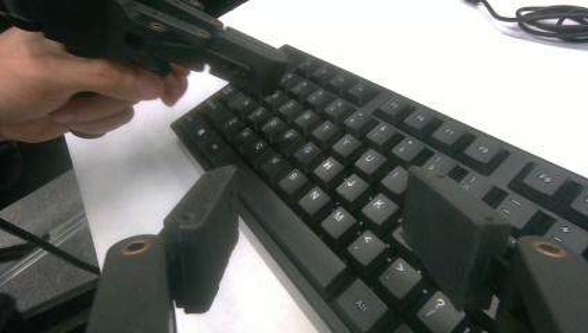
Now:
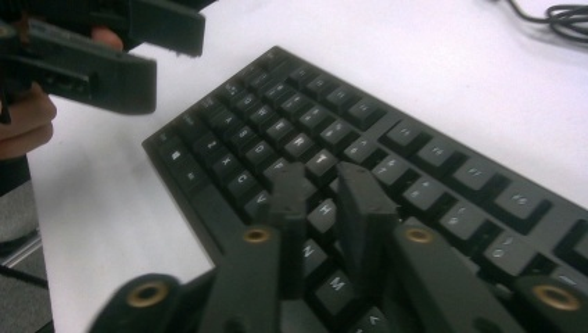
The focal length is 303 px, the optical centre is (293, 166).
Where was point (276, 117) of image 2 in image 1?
[287, 98]
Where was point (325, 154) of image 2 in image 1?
[328, 125]
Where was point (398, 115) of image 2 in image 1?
[390, 94]
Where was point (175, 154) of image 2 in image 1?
[201, 131]
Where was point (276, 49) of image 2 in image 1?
[286, 46]
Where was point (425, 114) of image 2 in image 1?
[413, 96]
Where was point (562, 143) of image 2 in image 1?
[525, 114]
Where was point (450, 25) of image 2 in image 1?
[436, 25]
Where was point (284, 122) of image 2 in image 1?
[294, 102]
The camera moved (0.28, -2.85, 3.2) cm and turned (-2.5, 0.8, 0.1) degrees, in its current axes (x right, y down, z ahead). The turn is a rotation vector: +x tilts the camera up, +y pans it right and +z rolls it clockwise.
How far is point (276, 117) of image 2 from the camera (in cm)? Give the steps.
In image 1: (287, 98)
Lens distortion: small
Without the rotation = (287, 98) rotated by (2.5, -0.8, -0.1) degrees = (283, 84)
Shift in y = 84 − 117 = -33 px
Pixels from centre = 84 − 166 = -82 px
Depth = (focal length × move down − pixels from centre × move ahead) / shift = (303 × (-2.85) − (-82) × 3.2) / (-33) = (-863.55 − (-262.4)) / (-33) = -601.15 / (-33) = 18.2 cm
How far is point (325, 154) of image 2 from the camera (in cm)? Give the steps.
In image 1: (328, 125)
Lens distortion: small
Without the rotation = (328, 125) rotated by (2.5, -0.8, -0.1) degrees = (324, 111)
Shift in y = 111 − 154 = -43 px
Pixels from centre = 111 − 166 = -55 px
Depth = (focal length × move down − pixels from centre × move ahead) / shift = (303 × (-2.85) − (-55) × 3.2) / (-43) = (-863.55 − (-176)) / (-43) = -687.55 / (-43) = 16.0 cm
